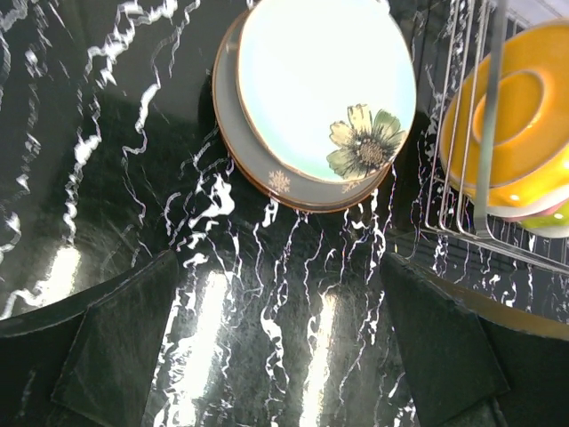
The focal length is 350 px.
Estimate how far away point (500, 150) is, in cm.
33.7
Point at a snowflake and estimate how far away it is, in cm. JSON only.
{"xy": [279, 181], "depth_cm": 32.9}
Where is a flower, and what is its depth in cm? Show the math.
Pixel: (370, 141)
Edges: (341, 121), (385, 165)
Apparent span = sqrt((385 - 341)^2 + (165 - 121)^2) = 62 px
Real span: about 6.4 cm
Depth = focal length * real span / apparent span = 350 * 6.4 / 62 = 36.1 cm
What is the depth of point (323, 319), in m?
0.38
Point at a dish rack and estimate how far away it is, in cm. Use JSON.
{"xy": [530, 248], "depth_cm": 52.6}
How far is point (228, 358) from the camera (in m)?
0.33
